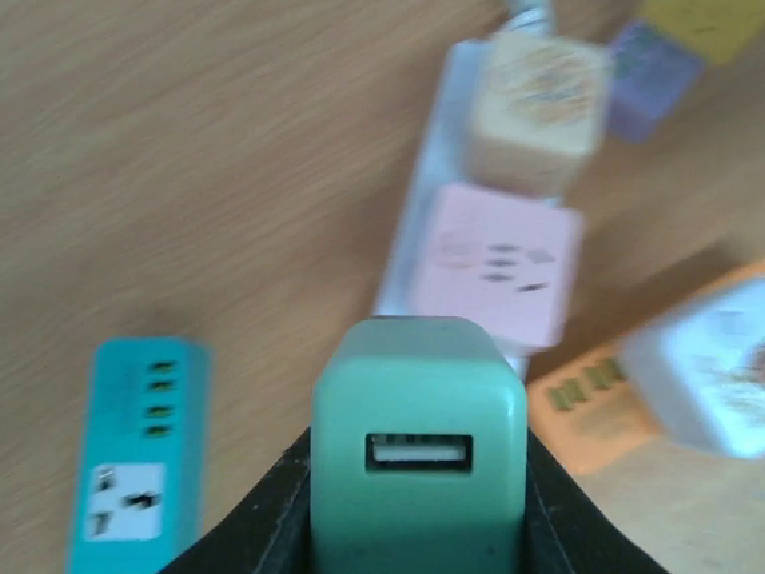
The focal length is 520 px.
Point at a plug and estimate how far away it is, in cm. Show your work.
Position in the image: (418, 439)
Edge pixels: (311, 455), (525, 455)
Size in pixels = 525 - 311 = 214 px
Actual size ≈ 2.6 cm
Depth = focal length * actual size / size in pixels = 520 * 2.6 / 214 = 6.3 cm
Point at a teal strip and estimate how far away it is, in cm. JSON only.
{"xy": [131, 466], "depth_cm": 25.0}
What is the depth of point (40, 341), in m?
0.296
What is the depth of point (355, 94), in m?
0.330
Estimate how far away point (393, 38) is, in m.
0.339
